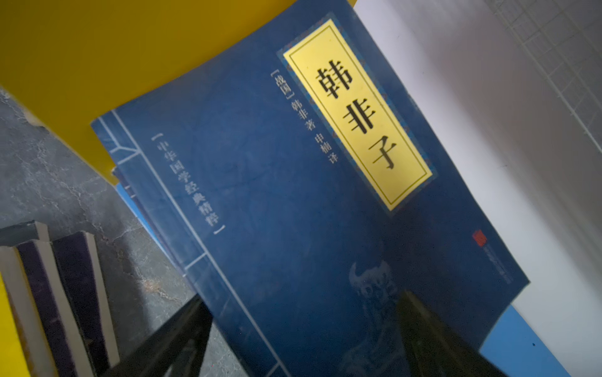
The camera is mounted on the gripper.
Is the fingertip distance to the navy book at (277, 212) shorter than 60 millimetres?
yes
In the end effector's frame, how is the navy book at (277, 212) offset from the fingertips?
left 11 millimetres, then up 34 millimetres, then forward 16 millimetres
